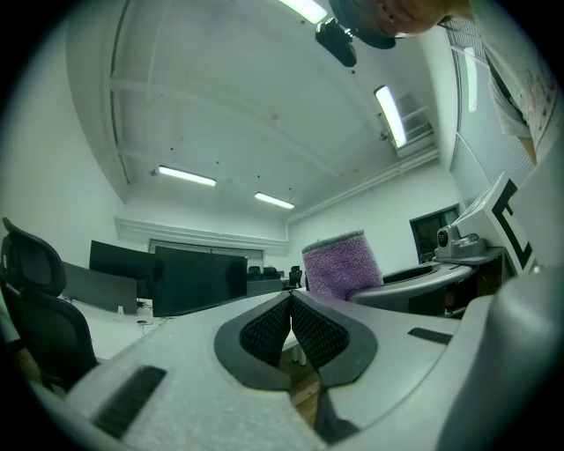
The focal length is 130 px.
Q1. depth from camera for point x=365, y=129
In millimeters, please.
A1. 2121 mm

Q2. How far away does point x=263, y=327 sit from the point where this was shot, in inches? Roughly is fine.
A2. 3 in

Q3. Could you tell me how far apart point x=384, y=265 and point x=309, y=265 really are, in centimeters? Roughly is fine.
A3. 337 cm

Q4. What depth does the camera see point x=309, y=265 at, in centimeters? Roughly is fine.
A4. 12 cm

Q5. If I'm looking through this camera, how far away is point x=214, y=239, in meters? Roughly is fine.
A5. 3.41 m

